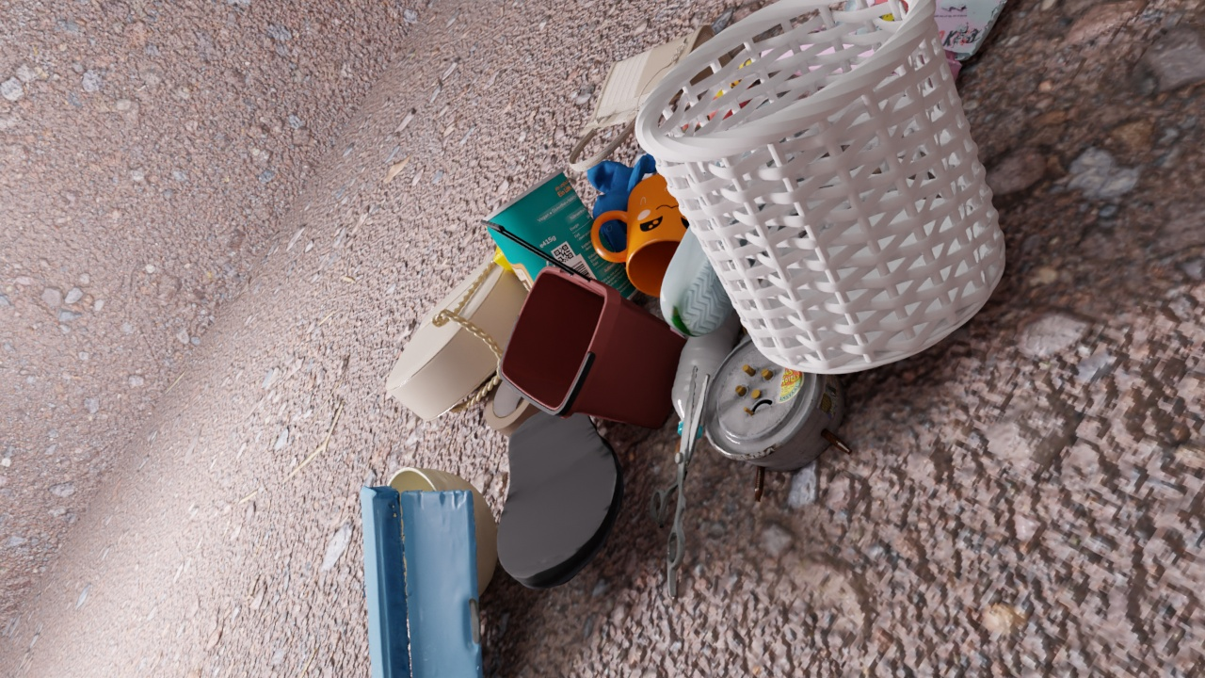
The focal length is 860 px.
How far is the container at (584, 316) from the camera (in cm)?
75.0
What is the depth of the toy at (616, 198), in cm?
95.2
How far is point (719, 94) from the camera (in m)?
0.893
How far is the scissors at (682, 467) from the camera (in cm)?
65.1
